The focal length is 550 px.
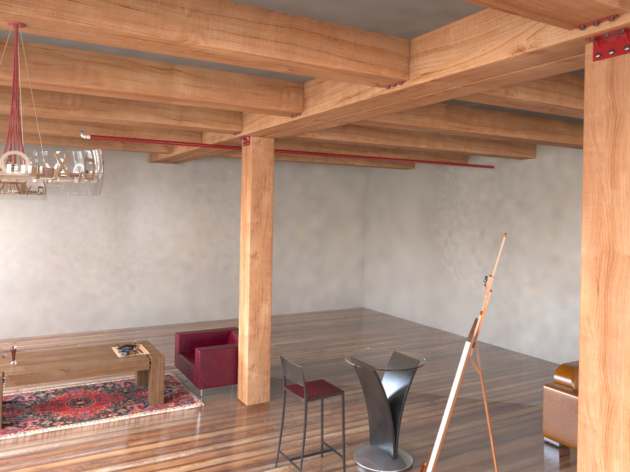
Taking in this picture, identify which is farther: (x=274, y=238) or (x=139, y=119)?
(x=274, y=238)

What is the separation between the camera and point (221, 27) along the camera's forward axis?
2.95m

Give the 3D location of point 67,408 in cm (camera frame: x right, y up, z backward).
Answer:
(-272, -218, -599)

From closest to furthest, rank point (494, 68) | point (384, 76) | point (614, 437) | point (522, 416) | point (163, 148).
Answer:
point (614, 437)
point (494, 68)
point (384, 76)
point (522, 416)
point (163, 148)

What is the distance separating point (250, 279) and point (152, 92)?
2680mm

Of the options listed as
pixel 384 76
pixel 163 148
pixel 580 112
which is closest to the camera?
pixel 384 76

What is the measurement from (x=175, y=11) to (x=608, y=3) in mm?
2024

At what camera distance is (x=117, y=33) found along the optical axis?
2723mm

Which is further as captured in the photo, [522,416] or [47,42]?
[522,416]

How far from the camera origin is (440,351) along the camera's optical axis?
877 cm

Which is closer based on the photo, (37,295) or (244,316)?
(244,316)

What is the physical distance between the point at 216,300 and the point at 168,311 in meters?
0.97

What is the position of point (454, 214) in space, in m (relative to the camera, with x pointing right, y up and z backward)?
(2.59, -0.07, -10.13)

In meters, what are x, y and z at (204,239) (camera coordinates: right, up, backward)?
(-2.18, -0.56, -10.77)

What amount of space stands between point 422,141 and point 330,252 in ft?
17.2

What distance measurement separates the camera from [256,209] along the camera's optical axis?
246 inches

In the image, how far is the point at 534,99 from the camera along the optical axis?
419 cm

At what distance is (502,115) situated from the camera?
611 cm

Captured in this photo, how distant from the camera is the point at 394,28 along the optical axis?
3.37 metres

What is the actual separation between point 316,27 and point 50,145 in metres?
1.66

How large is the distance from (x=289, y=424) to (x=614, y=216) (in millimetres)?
4232

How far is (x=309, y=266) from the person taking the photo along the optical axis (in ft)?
39.2

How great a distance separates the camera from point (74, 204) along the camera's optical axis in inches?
378
